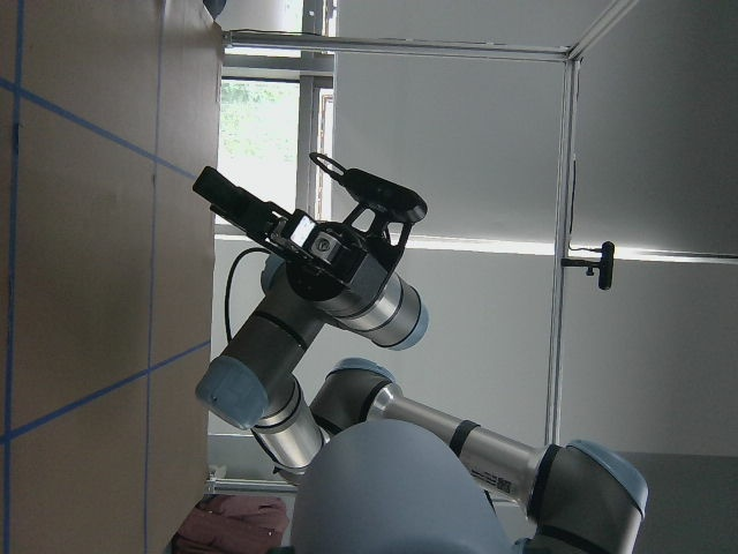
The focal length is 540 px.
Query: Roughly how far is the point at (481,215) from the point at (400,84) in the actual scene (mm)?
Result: 717 mm
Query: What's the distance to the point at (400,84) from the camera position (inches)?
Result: 98.5 in
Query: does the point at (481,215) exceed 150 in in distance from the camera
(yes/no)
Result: No
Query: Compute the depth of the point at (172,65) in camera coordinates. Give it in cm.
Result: 105.3 cm
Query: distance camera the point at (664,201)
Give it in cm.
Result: 251.7 cm
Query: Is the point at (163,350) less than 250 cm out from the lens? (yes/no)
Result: Yes
